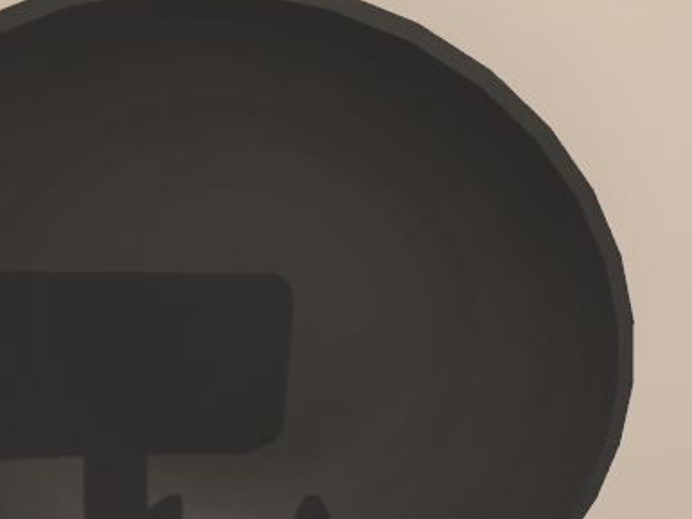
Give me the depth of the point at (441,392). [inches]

7.3

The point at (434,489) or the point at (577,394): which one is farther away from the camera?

point at (434,489)

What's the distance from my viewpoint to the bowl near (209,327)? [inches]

7.1

